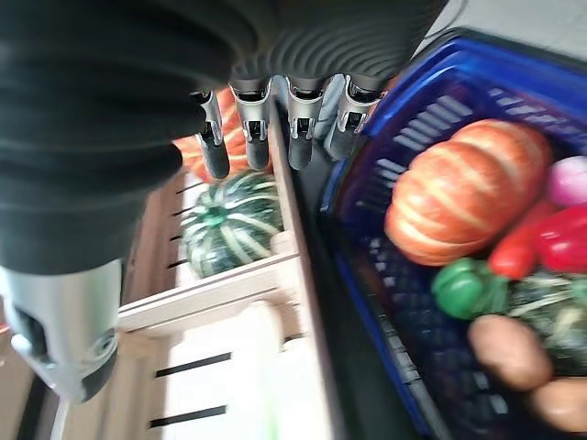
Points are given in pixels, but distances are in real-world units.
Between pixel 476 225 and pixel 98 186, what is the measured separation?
18.49 inches

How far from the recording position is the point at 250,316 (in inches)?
19.15

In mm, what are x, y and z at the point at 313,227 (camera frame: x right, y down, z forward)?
(57, -10, 482)

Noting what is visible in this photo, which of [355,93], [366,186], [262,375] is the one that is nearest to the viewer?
[355,93]

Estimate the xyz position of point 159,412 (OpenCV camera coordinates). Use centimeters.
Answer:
(-21.3, 32.0, 52.7)

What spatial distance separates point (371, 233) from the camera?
0.54 metres

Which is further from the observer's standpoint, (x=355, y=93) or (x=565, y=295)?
(x=565, y=295)

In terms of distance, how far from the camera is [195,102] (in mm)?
66

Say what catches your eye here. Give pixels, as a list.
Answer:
- orange pumpkin (230, 151)

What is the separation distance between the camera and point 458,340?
0.42 meters

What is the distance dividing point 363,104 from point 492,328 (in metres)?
0.41

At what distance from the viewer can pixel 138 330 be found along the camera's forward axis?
54.7cm

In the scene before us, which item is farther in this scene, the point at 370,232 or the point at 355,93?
the point at 370,232

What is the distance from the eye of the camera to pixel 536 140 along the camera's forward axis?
0.39m

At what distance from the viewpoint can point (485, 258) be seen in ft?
1.46

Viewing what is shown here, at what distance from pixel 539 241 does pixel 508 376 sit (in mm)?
177

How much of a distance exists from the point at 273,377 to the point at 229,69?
1.454 feet

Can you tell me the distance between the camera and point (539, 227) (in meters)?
0.38
